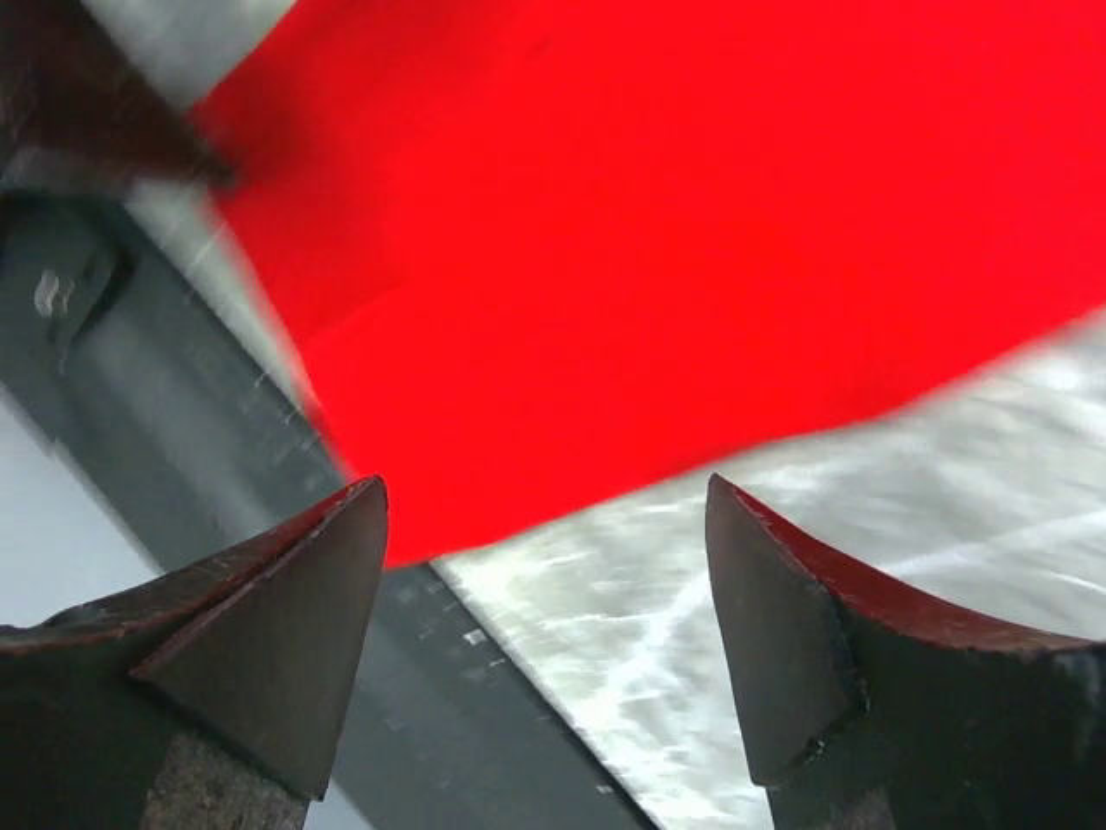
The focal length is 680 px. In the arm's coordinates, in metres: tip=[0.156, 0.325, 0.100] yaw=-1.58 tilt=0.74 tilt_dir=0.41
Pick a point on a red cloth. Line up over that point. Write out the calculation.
Red cloth: at (657, 242)
Where the gripper would land: (642, 416)
Error right in the image ≈ 0.003 m
Error up in the image ≈ 0.057 m
Image right, in the arm's axes = (cos(yaw), sin(yaw)) = (cos(-1.58), sin(-1.58)) = (-0.009, -1.000)
Image up, in the arm's axes = (-sin(yaw), cos(yaw)) = (1.000, -0.009)
Move = error right · image right + error up · image up = 0.003 · (-0.009, -1.000) + 0.057 · (1.000, -0.009) = (0.057, -0.004) m
New position = tip + move = (0.156, 0.325) + (0.057, -0.004) = (0.213, 0.321) m
Distance to move = √(0.057² + (-0.004)²) = 0.057 m
Lined up already (within 0.02 m)? 0.057 ≥ 0.02, so no
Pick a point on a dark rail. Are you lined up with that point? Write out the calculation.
Dark rail: at (208, 431)
Where the gripper would land: (642, 416)
Error right in the image ≈ -0.191 m
Error up in the image ≈ -0.020 m
Image right, in the arm's axes = (cos(yaw), sin(yaw)) = (cos(-1.58), sin(-1.58)) = (-0.009, -1.000)
Image up, in the arm's axes = (-sin(yaw), cos(yaw)) = (1.000, -0.009)
Move = error right · image right + error up · image up = -0.191 · (-0.009, -1.000) + (-0.020) · (1.000, -0.009) = (-0.018, 0.191) m
New position = tip + move = (0.156, 0.325) + (-0.018, 0.191) = (0.138, 0.516) m
Distance to move = √((-0.018)² + 0.191²) = 0.192 m
Lined up (within 0.02 m)? 0.192 ≥ 0.02, so no
